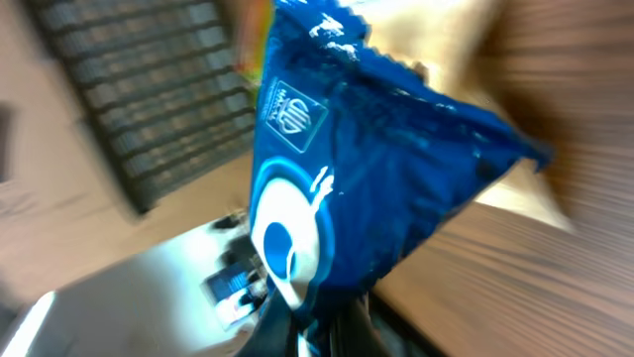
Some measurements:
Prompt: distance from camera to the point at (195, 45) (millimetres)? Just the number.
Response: 502

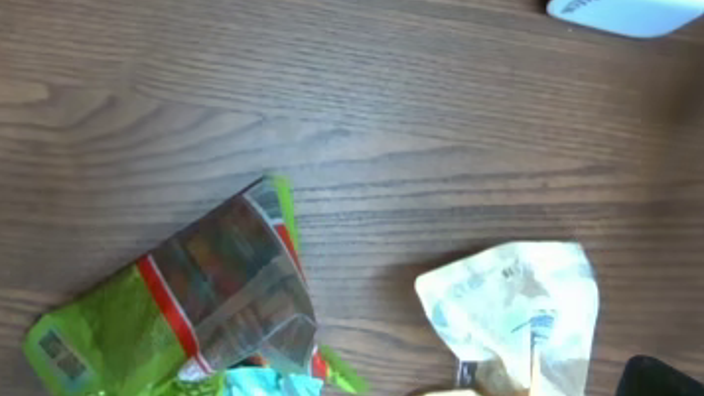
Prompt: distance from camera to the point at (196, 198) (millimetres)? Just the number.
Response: 385

